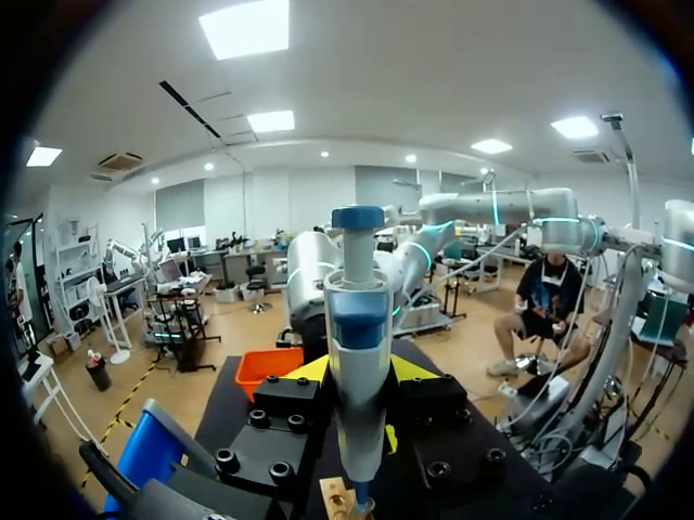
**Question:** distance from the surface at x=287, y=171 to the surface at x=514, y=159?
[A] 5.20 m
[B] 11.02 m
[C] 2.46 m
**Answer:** [A] 5.20 m

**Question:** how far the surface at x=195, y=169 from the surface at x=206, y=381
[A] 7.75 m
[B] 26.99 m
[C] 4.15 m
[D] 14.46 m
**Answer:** [C] 4.15 m

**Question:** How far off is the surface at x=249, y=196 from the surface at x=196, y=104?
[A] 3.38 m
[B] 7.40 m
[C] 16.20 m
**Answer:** [A] 3.38 m

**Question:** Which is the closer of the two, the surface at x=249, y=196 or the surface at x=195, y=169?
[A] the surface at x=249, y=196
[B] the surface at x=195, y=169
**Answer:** [B] the surface at x=195, y=169

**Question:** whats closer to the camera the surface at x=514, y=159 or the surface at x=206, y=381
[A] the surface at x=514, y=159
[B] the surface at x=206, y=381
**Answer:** [B] the surface at x=206, y=381

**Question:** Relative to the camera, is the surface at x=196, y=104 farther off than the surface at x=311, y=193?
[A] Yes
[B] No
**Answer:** [B] No

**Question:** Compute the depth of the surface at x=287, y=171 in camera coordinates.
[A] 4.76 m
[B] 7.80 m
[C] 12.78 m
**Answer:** [A] 4.76 m

